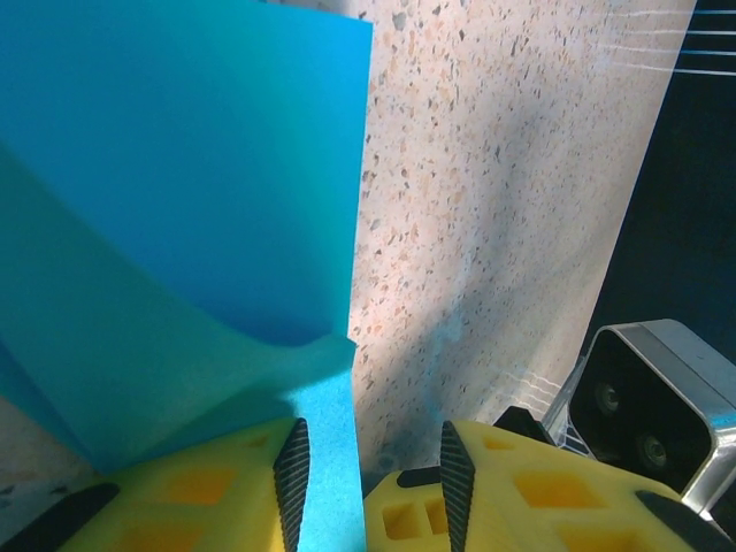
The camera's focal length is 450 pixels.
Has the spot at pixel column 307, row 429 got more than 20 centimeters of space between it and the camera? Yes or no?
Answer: No.
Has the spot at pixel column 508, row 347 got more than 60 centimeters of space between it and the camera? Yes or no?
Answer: No.
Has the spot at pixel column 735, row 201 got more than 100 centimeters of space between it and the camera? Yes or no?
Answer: No.
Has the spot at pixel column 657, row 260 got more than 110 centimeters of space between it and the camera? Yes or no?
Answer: No.
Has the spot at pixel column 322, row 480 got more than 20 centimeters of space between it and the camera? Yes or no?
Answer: No.
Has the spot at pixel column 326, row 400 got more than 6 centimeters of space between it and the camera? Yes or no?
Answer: Yes.
